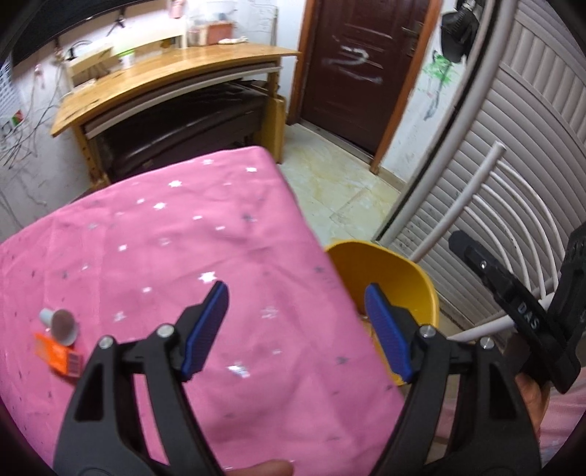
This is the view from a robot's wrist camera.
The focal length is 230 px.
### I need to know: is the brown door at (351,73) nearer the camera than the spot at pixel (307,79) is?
yes

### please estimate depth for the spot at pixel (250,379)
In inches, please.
5.0

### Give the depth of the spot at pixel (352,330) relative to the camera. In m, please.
0.159

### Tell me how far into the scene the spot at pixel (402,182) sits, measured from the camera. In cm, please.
146.5

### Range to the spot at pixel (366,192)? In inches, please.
59.6

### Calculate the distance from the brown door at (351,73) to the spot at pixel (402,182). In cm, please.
88.5

